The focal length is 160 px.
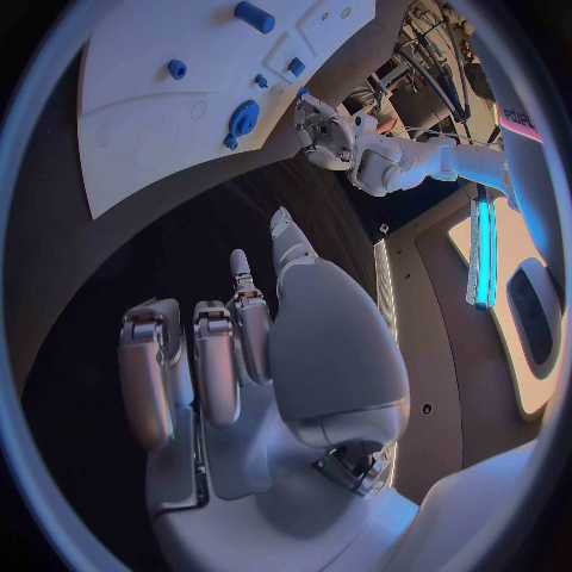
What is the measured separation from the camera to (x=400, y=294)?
1.544m

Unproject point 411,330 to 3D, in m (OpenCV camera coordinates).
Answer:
(1.269, 0.348, 1.244)

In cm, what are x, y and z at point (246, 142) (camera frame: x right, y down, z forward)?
(-7.8, -25.3, 29.3)

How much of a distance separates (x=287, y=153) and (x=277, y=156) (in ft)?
0.309

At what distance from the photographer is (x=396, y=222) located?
2136 mm

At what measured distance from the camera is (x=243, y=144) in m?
0.294

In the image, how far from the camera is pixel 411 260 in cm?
167.1

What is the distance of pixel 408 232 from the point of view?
195.9 centimetres

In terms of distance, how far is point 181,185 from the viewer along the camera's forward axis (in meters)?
0.239

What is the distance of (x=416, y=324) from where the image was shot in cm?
123.3

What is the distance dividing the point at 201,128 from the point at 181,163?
55mm

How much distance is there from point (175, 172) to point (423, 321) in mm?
1893

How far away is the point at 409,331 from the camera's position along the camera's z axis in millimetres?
1257

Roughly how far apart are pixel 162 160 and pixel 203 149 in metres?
0.076

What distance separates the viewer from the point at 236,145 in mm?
243

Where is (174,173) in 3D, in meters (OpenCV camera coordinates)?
(-0.174, -0.147, 0.201)
